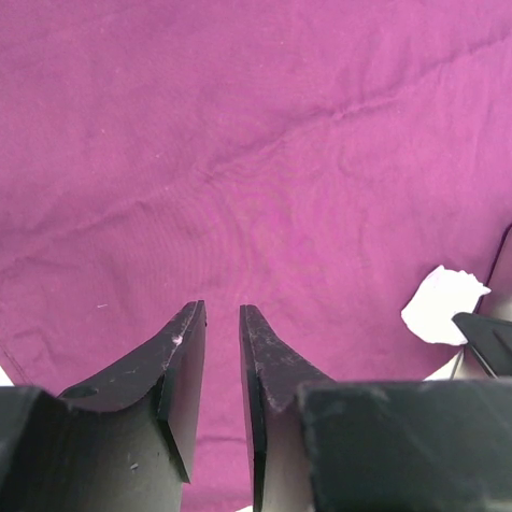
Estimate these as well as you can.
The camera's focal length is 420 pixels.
How far would my fingertips travel in a straight line to get to the dark purple cloth located at column 109, row 161 in meters? A rough figure will do. Tell me briefly.
=> Looks like 0.18m.
